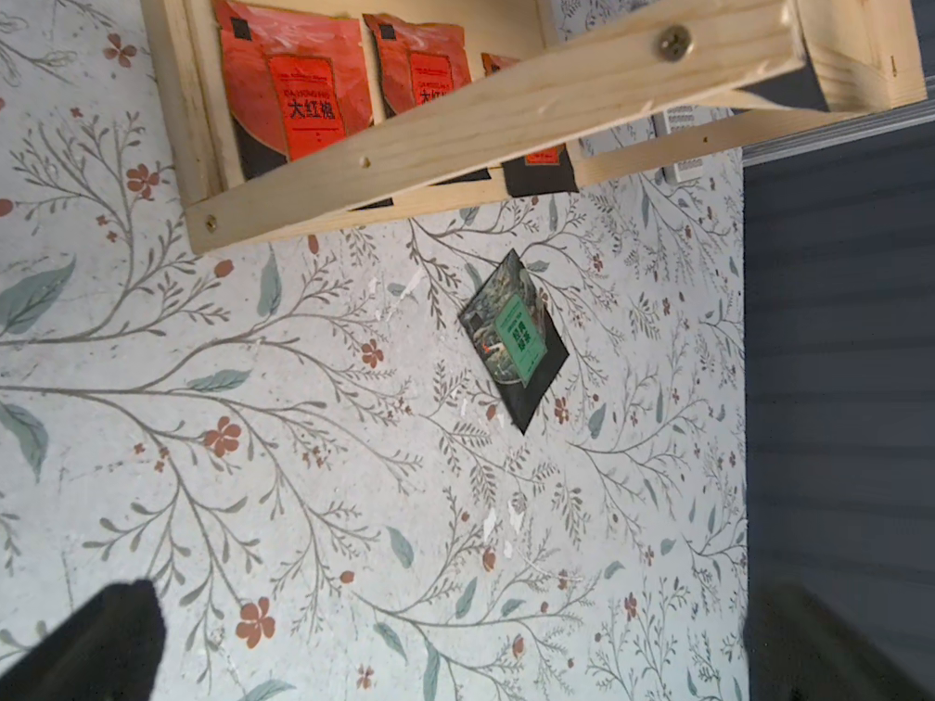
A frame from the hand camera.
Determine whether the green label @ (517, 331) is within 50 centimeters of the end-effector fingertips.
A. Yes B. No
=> A. Yes
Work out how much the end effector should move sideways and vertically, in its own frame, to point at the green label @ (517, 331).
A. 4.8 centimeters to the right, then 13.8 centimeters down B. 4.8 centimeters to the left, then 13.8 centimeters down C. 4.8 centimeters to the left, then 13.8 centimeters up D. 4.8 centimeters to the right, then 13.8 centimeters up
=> A. 4.8 centimeters to the right, then 13.8 centimeters down
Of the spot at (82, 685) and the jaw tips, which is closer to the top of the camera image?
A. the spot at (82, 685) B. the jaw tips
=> B. the jaw tips
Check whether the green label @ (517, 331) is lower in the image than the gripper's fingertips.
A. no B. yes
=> A. no
